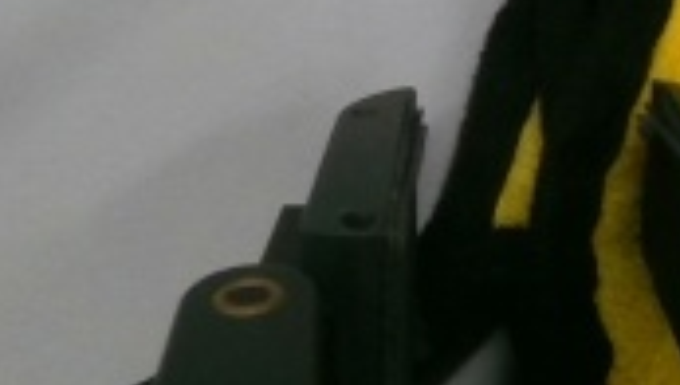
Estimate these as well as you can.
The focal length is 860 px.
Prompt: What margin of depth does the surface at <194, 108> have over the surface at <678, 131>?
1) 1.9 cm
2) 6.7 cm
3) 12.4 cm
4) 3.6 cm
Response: 4

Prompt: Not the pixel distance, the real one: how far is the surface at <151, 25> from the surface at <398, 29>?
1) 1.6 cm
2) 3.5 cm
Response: 2

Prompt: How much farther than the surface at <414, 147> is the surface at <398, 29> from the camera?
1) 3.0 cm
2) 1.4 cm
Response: 1

